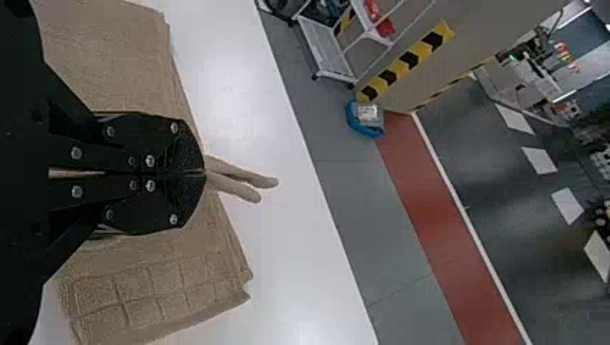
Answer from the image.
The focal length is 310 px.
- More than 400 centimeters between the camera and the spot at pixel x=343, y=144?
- nope
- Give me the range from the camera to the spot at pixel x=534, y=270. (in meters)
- It's 3.208 meters away.
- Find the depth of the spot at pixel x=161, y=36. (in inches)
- Maybe 17.4 inches.
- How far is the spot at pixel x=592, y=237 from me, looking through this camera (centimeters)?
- The camera is 573.0 centimeters from the spot at pixel x=592, y=237.
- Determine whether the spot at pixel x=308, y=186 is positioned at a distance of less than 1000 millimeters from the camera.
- yep
